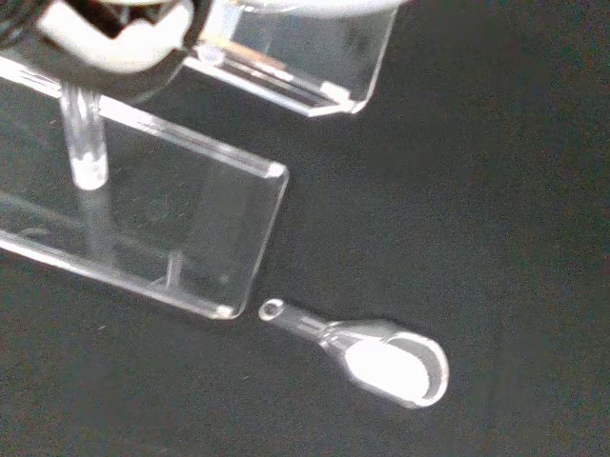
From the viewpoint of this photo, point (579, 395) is 34.9 cm away.
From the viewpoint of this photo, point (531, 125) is 41.8 cm away.
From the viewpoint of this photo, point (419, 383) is 31.5 cm away.
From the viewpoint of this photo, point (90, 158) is 30.2 cm away.
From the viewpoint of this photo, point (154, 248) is 30.8 cm away.
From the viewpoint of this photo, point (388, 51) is 40.7 cm away.
